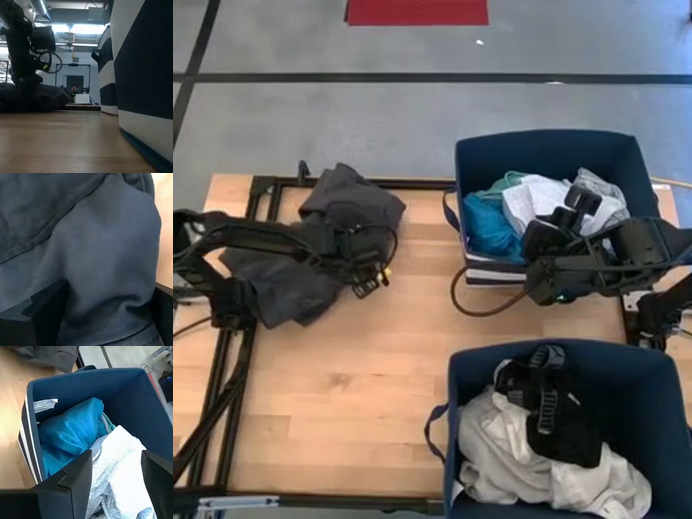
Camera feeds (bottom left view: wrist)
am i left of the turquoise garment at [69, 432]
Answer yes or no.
no
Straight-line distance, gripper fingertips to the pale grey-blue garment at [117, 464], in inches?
roughly 5.0 in
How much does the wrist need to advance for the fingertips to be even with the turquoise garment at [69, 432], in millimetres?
roughly 156 mm
